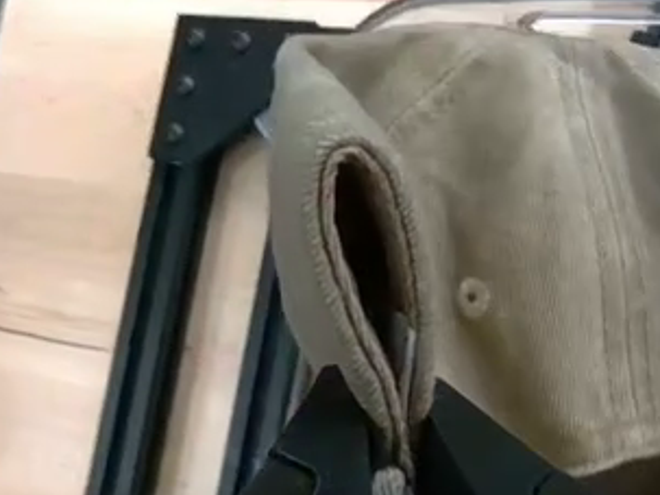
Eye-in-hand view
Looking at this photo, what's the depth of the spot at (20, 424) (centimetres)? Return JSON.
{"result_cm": 31.4}
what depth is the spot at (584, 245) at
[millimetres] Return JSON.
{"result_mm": 156}
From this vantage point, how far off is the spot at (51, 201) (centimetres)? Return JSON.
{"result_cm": 33.2}
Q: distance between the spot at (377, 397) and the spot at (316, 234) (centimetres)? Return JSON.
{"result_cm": 2.1}
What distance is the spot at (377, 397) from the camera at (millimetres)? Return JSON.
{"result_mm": 83}
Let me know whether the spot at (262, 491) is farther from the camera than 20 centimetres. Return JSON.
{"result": false}
